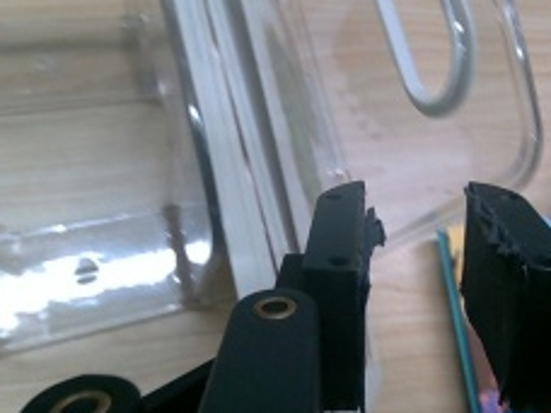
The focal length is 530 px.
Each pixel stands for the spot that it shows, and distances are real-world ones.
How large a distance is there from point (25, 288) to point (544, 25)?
13.02 inches

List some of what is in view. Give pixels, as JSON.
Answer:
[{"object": "clear plastic holder", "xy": [35, 257]}]

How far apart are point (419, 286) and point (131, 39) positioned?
18.6 cm

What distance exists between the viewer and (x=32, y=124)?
251 millimetres

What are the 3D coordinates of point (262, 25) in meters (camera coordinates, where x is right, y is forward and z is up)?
(-0.003, 0.143, 0.048)

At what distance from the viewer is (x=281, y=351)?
0.217ft

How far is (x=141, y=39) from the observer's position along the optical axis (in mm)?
271

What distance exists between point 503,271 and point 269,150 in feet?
0.221

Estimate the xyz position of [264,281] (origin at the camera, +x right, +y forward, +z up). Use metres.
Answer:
(-0.002, 0.123, -0.017)

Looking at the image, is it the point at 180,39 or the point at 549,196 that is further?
the point at 549,196

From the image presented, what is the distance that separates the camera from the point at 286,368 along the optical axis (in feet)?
0.207

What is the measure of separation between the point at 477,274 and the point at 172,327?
0.550ft

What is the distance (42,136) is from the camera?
25.0 cm

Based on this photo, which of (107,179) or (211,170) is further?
(107,179)

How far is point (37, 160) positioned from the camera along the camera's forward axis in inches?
9.73

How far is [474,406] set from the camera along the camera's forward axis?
0.232 m

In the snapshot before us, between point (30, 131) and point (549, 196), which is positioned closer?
point (30, 131)

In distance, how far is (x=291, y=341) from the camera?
6.8cm
